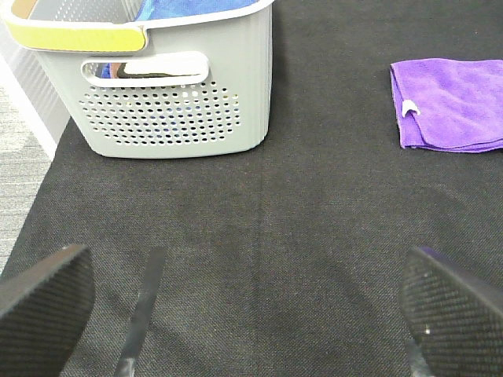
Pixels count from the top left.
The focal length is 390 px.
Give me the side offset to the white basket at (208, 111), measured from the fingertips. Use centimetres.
4.6 cm to the left
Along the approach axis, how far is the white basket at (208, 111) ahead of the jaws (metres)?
0.317 m
